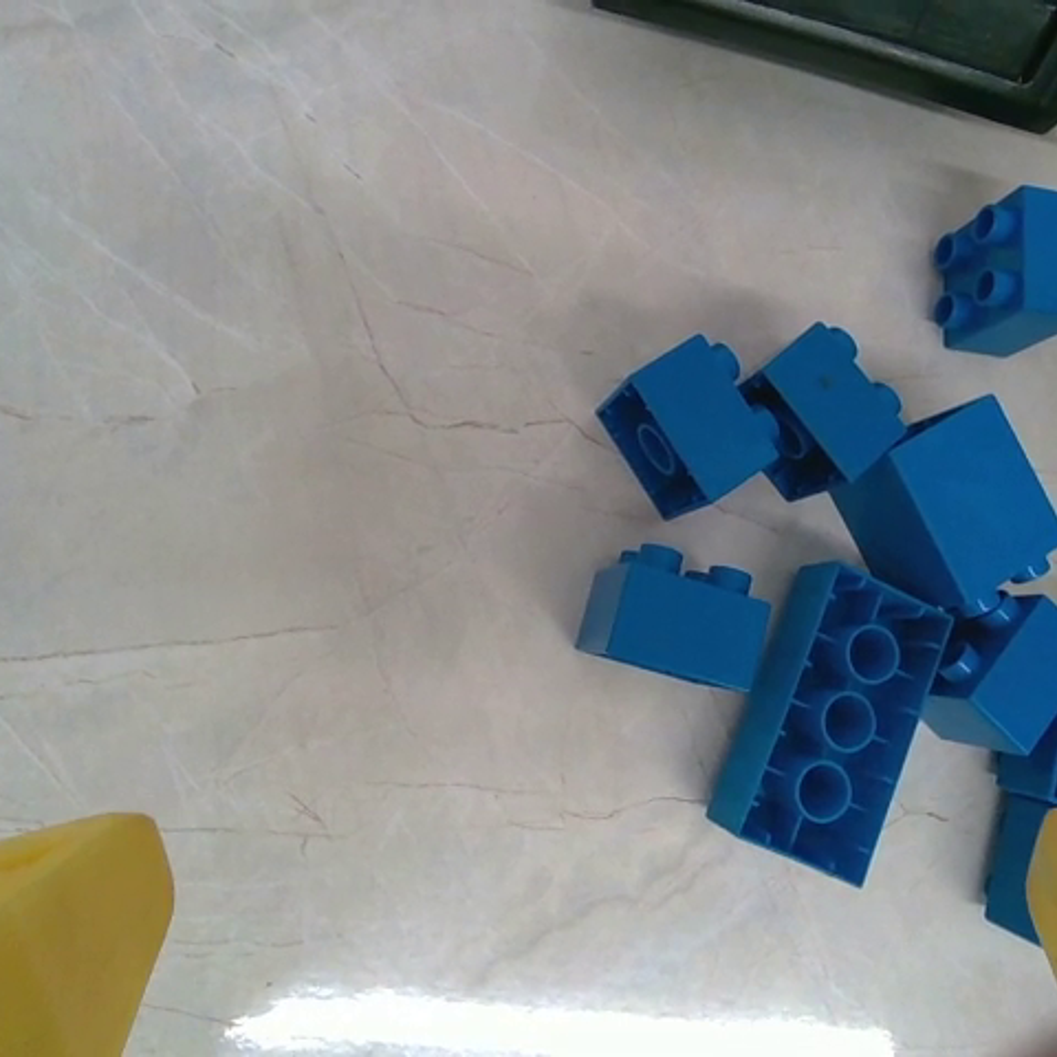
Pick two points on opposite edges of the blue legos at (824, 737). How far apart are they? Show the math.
True size ≈ 6.3 cm
Edges: (781, 853), (882, 583)
Size in the image = sqrt((882 - 781)^2 + (853 - 583)^2) = 288 px
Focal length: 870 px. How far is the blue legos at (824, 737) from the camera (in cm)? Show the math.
Depth = focal length * true size / size in the image = 870 * 6.3 / 288 = 19.0 cm
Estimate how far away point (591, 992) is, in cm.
19.2
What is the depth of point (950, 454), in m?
0.191
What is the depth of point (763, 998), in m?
0.201
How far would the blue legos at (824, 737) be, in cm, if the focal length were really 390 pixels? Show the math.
Depth = focal length * true size / size in the image = 390 * 6.3 / 288 = 8.5 cm
